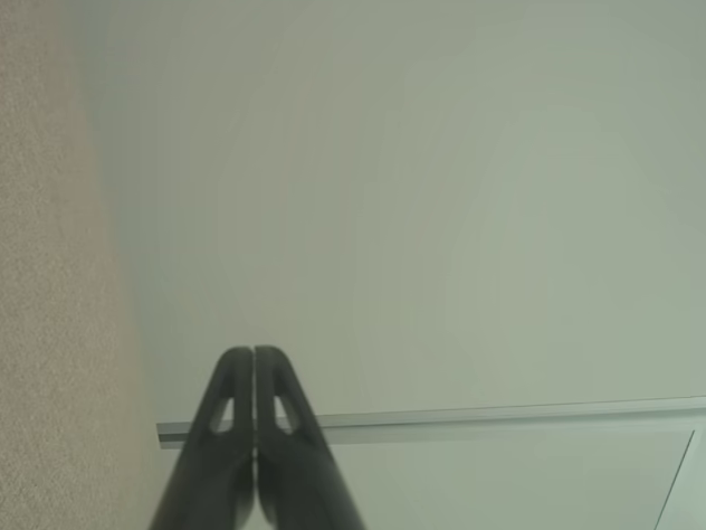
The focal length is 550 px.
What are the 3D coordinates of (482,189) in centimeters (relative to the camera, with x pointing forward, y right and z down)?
(81.8, 17.6, -10.3)

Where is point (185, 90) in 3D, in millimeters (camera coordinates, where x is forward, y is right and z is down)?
(693, -211, -222)

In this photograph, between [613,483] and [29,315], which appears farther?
[613,483]

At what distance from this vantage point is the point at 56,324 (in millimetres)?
295

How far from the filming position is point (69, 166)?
353 mm

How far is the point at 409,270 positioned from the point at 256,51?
375mm

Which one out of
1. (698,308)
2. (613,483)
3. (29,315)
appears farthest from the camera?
(613,483)

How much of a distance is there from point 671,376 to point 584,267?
28.9cm

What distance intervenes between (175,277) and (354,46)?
39.4 centimetres

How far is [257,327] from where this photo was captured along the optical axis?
0.847 metres

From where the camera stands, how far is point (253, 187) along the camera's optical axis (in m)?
0.759

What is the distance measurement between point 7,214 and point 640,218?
0.846 metres

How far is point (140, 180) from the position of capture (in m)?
0.723

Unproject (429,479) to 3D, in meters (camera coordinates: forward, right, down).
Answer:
(1.042, 0.146, 0.408)

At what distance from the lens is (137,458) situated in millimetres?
425

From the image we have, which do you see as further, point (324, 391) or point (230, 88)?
point (324, 391)

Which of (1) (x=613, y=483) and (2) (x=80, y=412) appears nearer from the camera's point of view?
(2) (x=80, y=412)

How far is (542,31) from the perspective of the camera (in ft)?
2.438

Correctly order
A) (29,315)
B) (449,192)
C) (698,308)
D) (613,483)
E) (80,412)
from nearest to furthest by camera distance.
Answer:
(29,315)
(80,412)
(449,192)
(698,308)
(613,483)

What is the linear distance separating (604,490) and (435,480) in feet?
1.109

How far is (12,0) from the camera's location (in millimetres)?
292

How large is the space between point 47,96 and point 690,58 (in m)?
0.775

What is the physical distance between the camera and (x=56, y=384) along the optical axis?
0.935 ft
